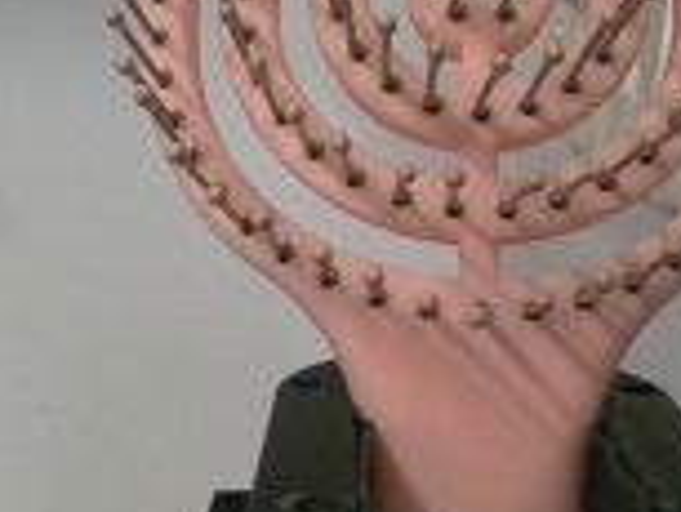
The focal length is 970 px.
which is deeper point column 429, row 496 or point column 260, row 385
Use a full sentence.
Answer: For point column 429, row 496 versus point column 260, row 385, the deeper object is point column 260, row 385.
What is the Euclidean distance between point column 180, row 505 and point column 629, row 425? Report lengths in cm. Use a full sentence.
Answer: The 3D distance between point column 180, row 505 and point column 629, row 425 comes to 14.5 centimeters.
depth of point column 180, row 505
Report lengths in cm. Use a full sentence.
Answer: Measured from the camera, point column 180, row 505 is 20.6 centimeters away.
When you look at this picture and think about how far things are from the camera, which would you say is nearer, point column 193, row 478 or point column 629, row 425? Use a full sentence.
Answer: Weighing point column 193, row 478 against point column 629, row 425 for camera distance, the nearer is point column 629, row 425.
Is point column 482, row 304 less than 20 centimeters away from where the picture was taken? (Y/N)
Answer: Y
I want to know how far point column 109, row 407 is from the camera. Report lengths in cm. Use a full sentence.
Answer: Along the camera's viewing axis, point column 109, row 407 is 22.5 centimeters out.
